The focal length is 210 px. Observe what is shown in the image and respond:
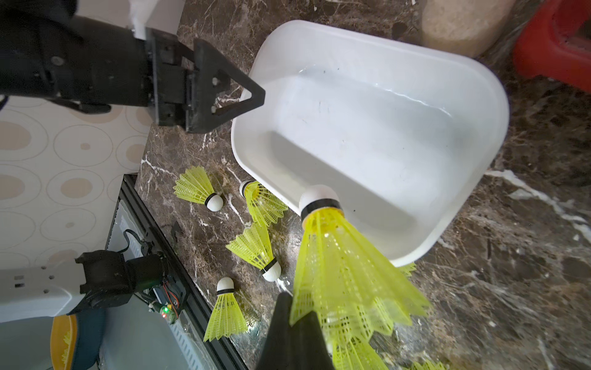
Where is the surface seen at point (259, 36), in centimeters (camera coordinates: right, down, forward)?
(-5.7, -22.3, 33.6)

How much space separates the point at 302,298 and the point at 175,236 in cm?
45.7

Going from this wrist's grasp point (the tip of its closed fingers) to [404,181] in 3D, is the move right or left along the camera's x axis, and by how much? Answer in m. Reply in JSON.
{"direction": "right", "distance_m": 0.114}

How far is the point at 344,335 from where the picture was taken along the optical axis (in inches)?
3.55

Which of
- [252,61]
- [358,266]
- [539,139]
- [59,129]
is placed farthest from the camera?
[59,129]

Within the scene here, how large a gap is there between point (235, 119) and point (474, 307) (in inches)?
12.07

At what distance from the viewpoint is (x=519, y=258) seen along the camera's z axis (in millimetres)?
172

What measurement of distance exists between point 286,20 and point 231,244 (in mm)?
310

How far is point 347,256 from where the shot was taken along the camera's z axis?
9.3 cm

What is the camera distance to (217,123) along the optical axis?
7.53 inches

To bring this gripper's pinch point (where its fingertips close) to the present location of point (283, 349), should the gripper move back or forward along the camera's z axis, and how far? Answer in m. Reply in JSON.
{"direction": "back", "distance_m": 0.032}

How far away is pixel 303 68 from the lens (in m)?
0.281

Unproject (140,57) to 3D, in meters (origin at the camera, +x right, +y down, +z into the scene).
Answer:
(-0.121, -0.092, 0.162)

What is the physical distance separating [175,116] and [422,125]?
23.3 cm

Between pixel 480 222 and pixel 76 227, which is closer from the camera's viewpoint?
pixel 480 222

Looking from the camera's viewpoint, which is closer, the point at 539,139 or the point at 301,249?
the point at 301,249

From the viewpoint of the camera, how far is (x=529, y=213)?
0.170 m

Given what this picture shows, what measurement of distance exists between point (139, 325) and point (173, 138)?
1.463 ft

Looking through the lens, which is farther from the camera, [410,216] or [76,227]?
[76,227]

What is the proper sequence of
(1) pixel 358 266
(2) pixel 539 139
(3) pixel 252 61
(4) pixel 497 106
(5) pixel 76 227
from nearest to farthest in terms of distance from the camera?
1. (1) pixel 358 266
2. (4) pixel 497 106
3. (2) pixel 539 139
4. (3) pixel 252 61
5. (5) pixel 76 227

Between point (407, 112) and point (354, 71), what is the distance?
0.236 feet

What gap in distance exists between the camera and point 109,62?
0.151 meters

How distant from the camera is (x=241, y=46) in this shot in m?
0.358

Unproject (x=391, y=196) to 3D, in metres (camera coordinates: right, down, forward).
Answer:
(0.104, 0.013, 0.224)

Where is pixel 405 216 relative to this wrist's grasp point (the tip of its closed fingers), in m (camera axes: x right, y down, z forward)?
(0.115, -0.019, 0.120)

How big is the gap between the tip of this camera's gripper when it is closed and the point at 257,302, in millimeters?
264

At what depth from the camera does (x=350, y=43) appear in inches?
7.59
